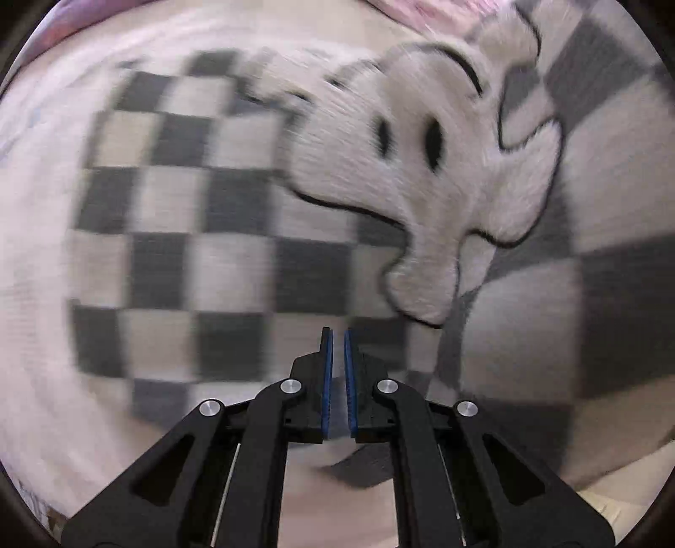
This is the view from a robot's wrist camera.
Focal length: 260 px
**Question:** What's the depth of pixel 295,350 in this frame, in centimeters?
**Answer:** Looks like 18.7 cm.

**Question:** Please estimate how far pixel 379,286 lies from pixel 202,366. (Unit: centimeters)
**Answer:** About 15.6 cm apart.

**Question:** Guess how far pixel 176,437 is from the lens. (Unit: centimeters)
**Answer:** It's 4.6 cm away.

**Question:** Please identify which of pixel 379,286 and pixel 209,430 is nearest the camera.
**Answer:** Pixel 209,430 is closest.

